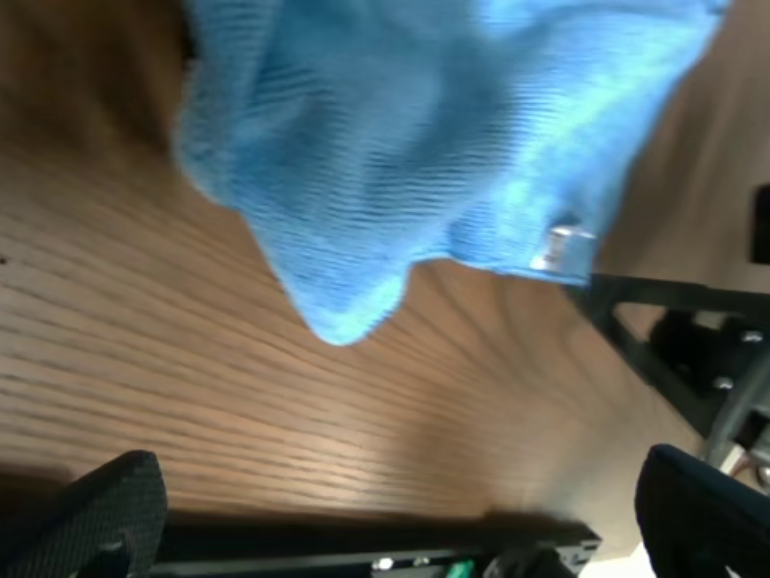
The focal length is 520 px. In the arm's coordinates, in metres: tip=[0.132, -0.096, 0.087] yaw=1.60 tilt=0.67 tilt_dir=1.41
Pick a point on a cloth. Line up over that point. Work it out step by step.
Cloth: pixel (413, 130)
Spot straight below the gripper: (189, 258)
Gap right in the image ~ 0.056 m
Gap up in the image ~ 0.038 m
Image right, in the arm's axes = (cos(yaw), sin(yaw)) = (cos(1.60), sin(1.60)) = (-0.029, 1.000)
Image up, in the arm's axes = (-sin(yaw), cos(yaw)) = (-1.000, -0.029)
Move = gap right * image right + gap up * image up = 0.056 * (-0.029, 1.000) + 0.038 * (-1.000, -0.029) = (-0.040, 0.055) m
Target = tip + move = (0.132, -0.096) + (-0.040, 0.055) = (0.092, -0.041) m
Length of the move = sqrt((-0.040)**2 + 0.055**2) = 0.068 m
Already lined up (within 0.02 m)? 0.068 >= 0.02, so no
